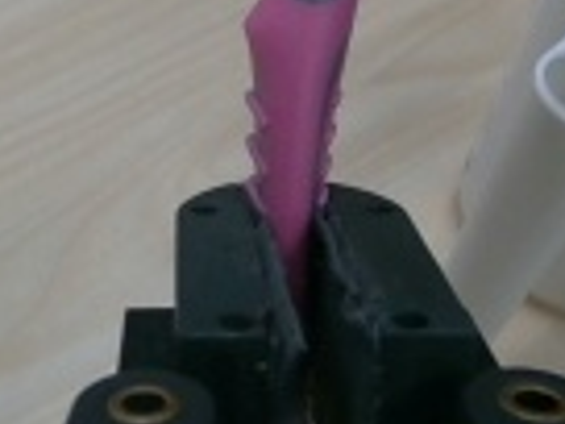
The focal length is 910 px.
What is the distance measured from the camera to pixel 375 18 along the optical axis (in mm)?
327

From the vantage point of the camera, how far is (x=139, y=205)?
0.254 meters

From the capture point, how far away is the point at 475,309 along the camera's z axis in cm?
20.8

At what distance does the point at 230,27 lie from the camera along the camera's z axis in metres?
0.310

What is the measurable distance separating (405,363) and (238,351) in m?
0.013

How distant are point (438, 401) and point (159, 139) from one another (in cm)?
20.7

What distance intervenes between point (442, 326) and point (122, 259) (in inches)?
6.99

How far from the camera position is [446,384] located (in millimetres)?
73

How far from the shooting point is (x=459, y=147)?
0.292 metres

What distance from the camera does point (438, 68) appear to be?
31.4 cm

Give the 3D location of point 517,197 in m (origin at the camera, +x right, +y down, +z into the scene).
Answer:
(0.045, -0.003, 0.177)

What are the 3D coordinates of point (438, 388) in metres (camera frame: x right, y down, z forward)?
(0.012, 0.014, 0.073)

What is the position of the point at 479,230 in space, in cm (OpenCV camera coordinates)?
(4.0, 0.4, 19.1)

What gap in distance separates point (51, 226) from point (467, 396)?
0.629 feet

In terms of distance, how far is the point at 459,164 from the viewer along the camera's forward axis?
28.7cm

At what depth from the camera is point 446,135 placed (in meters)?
0.294
